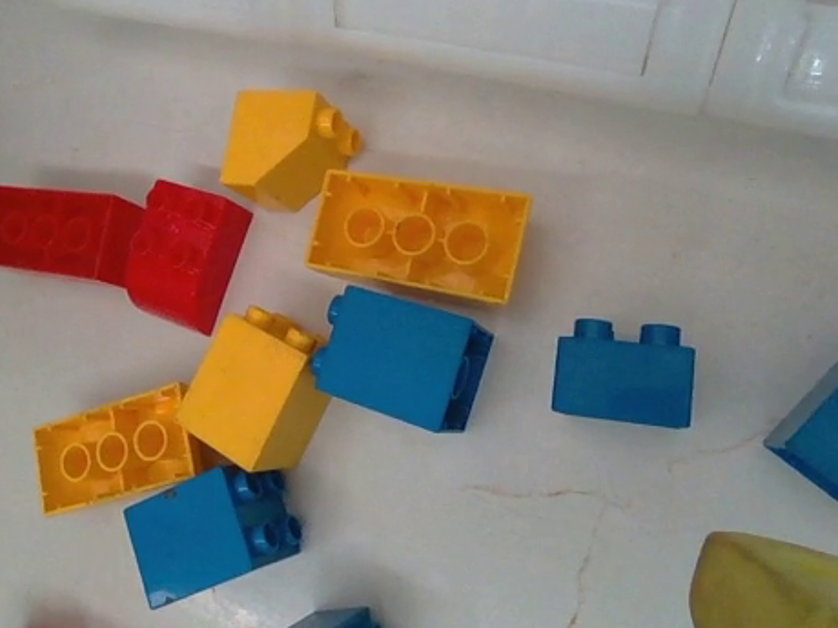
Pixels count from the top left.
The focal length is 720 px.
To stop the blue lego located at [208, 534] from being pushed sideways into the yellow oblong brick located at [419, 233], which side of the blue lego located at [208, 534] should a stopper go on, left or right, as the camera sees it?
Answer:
right
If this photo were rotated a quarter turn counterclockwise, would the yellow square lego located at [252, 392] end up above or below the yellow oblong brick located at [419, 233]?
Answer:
below
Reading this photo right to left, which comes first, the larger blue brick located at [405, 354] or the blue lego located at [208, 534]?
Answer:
the larger blue brick
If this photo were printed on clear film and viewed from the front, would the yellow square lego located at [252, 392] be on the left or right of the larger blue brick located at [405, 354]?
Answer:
left
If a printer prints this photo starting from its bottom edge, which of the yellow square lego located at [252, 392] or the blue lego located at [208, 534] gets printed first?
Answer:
the blue lego
